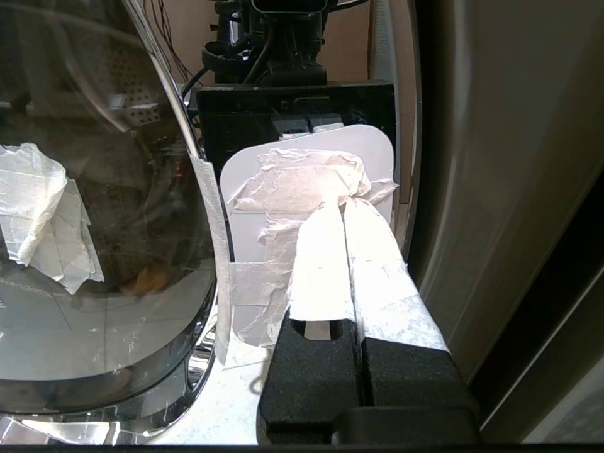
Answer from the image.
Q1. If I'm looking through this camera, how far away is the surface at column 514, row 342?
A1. Maybe 229 mm.

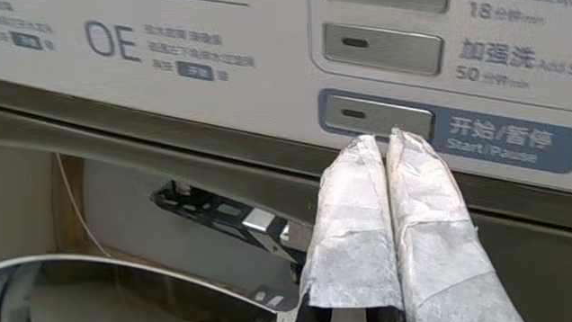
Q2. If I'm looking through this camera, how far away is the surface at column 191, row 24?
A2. Maybe 168 mm.

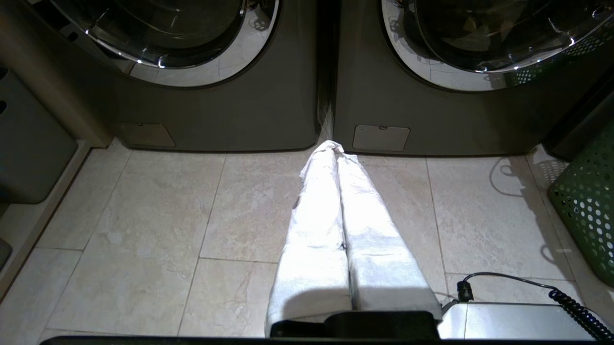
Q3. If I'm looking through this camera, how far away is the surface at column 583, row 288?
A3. Maybe 799 mm.

